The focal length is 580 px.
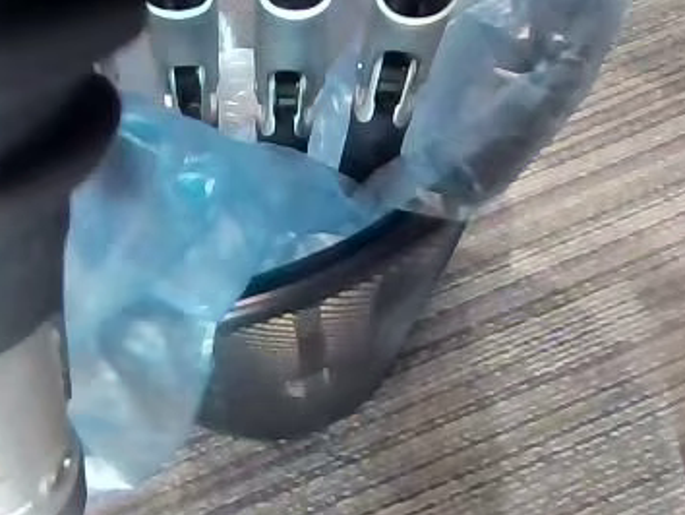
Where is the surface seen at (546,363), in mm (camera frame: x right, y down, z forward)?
(138, 73, 442)

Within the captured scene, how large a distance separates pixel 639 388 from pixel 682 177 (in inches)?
6.94

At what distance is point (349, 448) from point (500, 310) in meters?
0.15

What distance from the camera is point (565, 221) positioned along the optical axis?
1.609 ft

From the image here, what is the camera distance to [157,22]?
156 millimetres

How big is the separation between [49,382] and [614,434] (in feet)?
1.36

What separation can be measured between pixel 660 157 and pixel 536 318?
17.3 cm

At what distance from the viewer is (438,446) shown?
409 mm

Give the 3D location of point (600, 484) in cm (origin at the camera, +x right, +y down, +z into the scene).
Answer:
(15.8, 14.3, 40.6)

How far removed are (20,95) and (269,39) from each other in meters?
0.10

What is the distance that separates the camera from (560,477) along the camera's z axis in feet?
1.33

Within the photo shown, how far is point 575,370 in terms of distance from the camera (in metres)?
0.44

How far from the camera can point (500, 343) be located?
0.45m

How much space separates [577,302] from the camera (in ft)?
1.52

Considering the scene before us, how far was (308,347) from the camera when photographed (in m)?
0.24

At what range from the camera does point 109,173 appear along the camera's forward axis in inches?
4.51

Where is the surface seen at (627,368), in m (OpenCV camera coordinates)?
(0.189, 0.075, 0.443)

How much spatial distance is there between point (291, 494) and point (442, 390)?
0.13 metres
